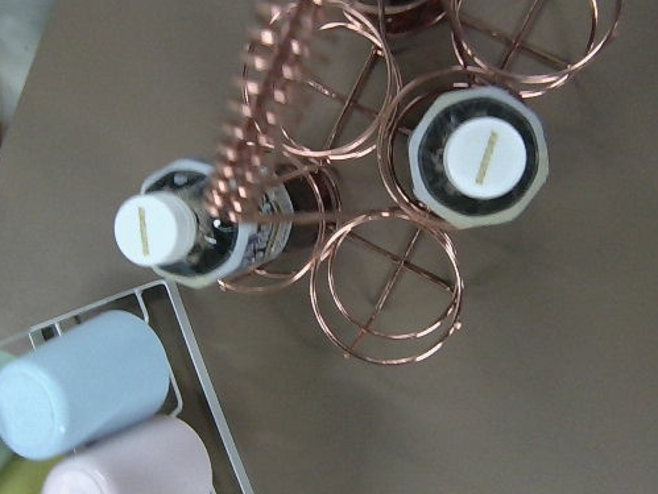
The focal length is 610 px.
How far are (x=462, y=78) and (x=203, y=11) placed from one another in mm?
190

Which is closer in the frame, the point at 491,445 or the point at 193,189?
the point at 193,189

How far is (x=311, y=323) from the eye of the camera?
453 mm

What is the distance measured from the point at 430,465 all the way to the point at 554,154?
0.238 metres

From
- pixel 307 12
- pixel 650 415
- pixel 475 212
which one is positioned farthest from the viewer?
pixel 650 415

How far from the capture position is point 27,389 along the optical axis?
317 millimetres

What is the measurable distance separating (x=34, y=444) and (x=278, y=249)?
6.97 inches

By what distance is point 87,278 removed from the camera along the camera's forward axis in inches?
18.49

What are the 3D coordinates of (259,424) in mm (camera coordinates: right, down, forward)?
(-53, 135, 471)

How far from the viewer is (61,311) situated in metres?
0.478

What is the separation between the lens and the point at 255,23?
1.416 ft

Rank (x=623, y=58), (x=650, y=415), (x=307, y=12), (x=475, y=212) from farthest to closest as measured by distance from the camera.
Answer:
(x=650, y=415) → (x=623, y=58) → (x=475, y=212) → (x=307, y=12)

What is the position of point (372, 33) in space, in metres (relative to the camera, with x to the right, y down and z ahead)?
(0.030, -0.146, 0.414)

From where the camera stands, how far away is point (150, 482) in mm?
356

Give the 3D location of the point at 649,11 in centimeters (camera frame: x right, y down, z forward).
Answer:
(20.7, -15.3, 38.5)

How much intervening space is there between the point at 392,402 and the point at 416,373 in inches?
1.11

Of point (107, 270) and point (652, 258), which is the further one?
point (107, 270)

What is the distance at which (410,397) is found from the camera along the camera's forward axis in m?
0.447

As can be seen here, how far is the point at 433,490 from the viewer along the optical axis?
453 millimetres

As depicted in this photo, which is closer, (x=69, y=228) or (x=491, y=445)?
(x=491, y=445)

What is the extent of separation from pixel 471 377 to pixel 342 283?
113 millimetres

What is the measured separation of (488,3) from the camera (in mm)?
403

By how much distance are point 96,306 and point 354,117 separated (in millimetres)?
235
